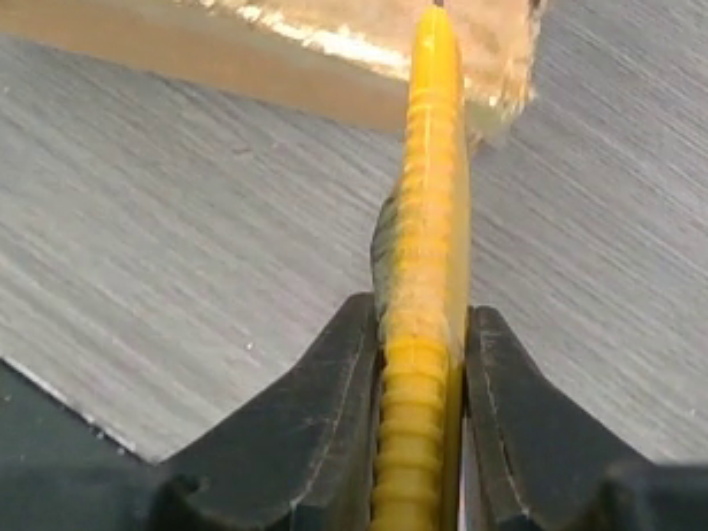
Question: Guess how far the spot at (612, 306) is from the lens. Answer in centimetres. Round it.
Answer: Approximately 33 cm.

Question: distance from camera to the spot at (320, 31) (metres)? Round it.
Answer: Approximately 0.21 m.

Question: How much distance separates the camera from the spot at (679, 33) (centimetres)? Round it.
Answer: Approximately 33 cm.

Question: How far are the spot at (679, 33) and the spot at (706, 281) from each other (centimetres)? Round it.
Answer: Approximately 9 cm.

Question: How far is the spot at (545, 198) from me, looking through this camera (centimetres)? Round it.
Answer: Approximately 33 cm.

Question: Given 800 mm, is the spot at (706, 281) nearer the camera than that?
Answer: Yes.

